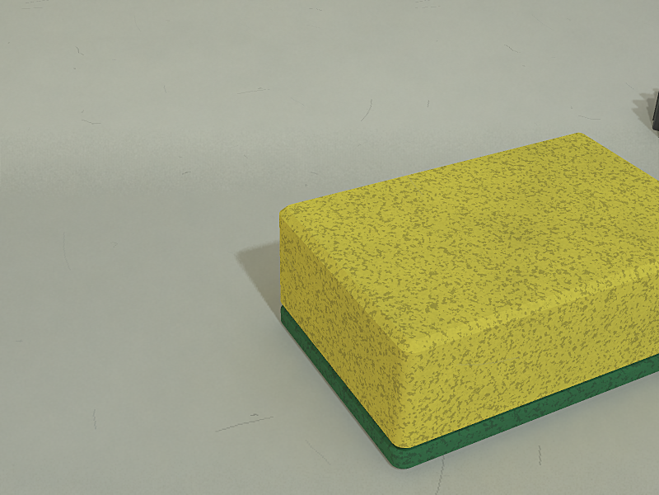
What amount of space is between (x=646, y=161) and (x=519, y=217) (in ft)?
0.436

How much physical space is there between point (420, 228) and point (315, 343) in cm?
4.2

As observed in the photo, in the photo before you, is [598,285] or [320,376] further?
[320,376]

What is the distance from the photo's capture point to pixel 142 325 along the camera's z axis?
0.282 m

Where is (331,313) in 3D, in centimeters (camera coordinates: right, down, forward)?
(0.1, 1.7, 24.7)

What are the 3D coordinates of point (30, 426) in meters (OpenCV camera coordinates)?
(-0.076, 0.045, 0.247)

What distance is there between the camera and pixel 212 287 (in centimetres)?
29.8

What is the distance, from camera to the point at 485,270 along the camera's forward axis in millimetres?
239

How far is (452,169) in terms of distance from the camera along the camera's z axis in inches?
11.09

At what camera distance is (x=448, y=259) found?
0.797ft

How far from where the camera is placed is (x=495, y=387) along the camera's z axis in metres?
0.236

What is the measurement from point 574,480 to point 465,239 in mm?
65

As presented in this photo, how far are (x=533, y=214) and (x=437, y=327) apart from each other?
5.8cm

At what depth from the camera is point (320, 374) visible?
0.870 feet

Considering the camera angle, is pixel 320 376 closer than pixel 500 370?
No

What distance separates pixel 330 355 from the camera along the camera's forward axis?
255 mm

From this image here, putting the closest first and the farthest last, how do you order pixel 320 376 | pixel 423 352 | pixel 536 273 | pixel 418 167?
pixel 423 352 → pixel 536 273 → pixel 320 376 → pixel 418 167

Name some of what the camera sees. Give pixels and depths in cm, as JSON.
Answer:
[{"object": "sponge", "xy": [476, 292], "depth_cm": 23.2}]
